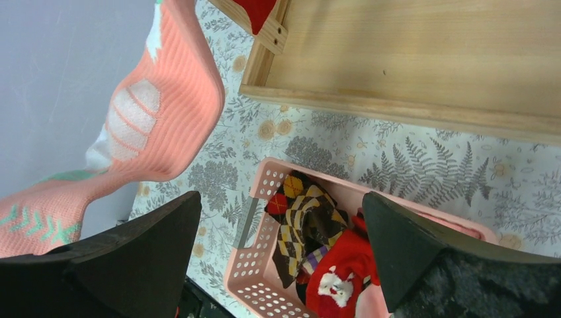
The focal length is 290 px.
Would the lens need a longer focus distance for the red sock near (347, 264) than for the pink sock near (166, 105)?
Yes
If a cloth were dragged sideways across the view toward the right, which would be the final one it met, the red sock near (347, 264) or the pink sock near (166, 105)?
The red sock
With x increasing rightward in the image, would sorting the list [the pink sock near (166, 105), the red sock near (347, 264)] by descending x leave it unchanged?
No
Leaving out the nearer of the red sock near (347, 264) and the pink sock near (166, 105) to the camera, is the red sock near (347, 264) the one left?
Yes
